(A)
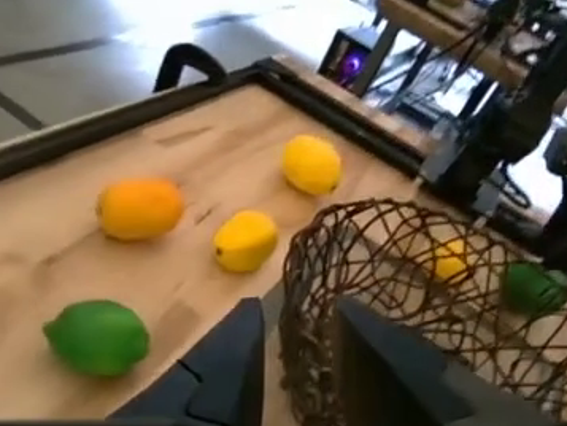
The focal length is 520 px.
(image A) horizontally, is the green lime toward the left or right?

Left

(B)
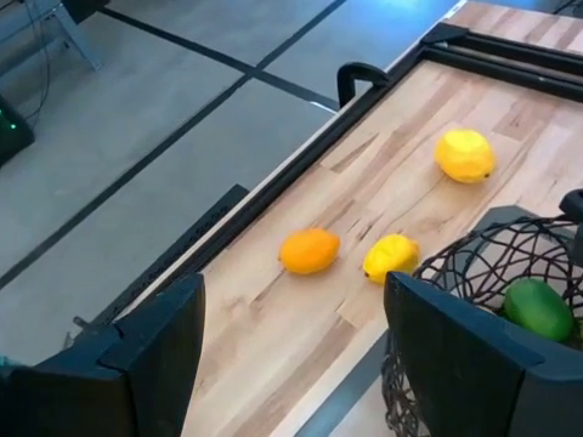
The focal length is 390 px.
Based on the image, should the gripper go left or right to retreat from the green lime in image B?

Left

